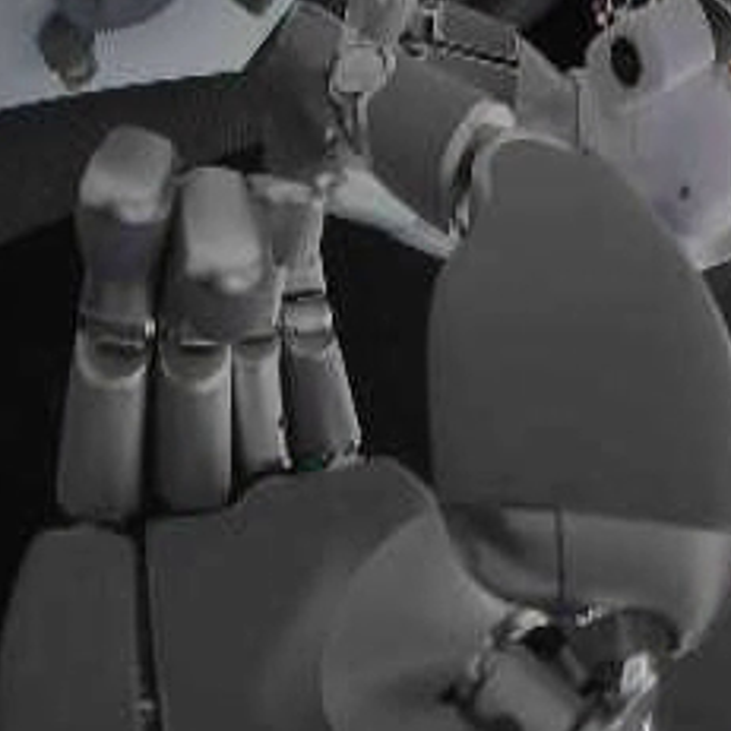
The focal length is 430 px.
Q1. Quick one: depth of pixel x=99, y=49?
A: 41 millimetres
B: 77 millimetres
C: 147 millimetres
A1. C

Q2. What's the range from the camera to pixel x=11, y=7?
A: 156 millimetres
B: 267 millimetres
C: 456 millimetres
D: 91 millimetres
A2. D

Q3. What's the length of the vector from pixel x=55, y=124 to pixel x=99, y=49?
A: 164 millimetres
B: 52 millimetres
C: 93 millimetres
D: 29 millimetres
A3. B

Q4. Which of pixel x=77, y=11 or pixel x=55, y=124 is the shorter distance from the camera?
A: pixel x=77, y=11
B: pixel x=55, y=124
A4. A

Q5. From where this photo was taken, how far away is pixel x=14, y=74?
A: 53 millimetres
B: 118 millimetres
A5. B

